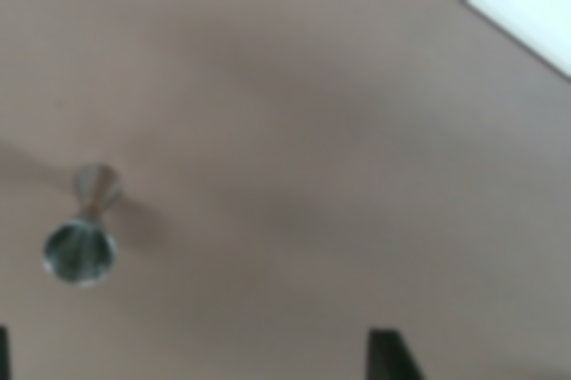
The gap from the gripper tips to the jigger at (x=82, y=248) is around 27.2 centimeters.
